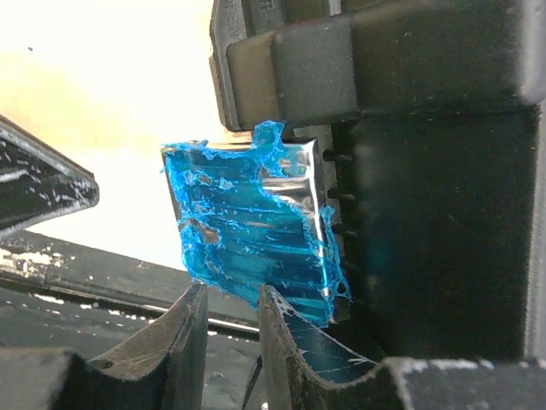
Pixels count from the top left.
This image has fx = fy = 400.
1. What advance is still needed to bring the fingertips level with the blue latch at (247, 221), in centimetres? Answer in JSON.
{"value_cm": 1.9}
